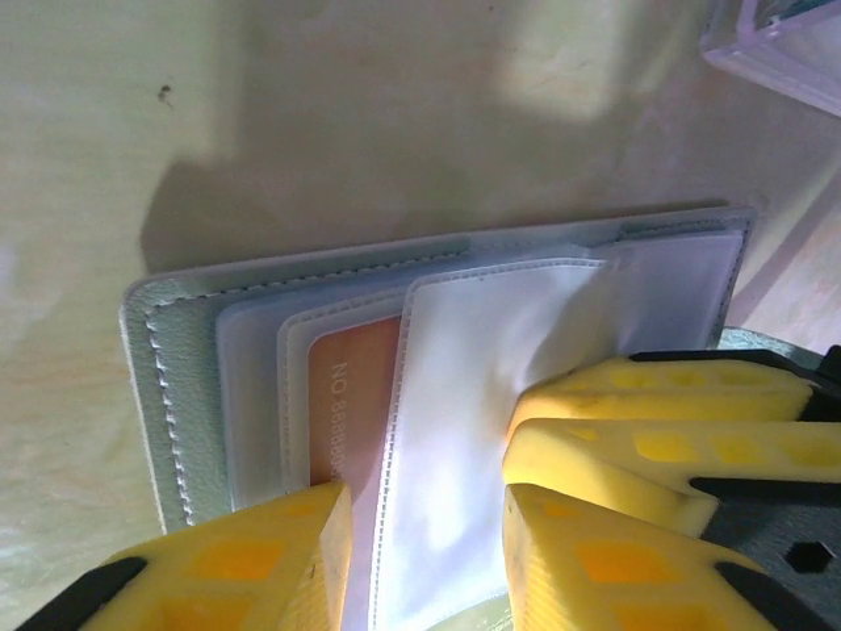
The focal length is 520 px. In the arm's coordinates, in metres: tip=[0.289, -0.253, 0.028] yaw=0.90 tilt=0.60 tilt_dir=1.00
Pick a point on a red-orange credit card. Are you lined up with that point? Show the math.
Red-orange credit card: pixel (348, 362)
Where the gripper would land, going straight down: (406, 455)
Offset right in the picture ≈ -0.011 m
Offset up in the picture ≈ 0.026 m
Picture right, in the arm's axes = (cos(yaw), sin(yaw)) = (cos(0.90), sin(0.90)) = (0.622, 0.783)
Picture up, in the arm's axes = (-sin(yaw), cos(yaw)) = (-0.783, 0.622)
Move = offset right × picture right + offset up × picture up = -0.011 × (0.622, 0.783) + 0.026 × (-0.783, 0.622) = (-0.027, 0.008) m
Target = tip + move = (0.289, -0.253) + (-0.027, 0.008) = (0.262, -0.245) m
Length of the move = √((-0.027)² + 0.008²) = 0.028 m
Lined up (within 0.02 m)? 0.028 ≥ 0.02, so no
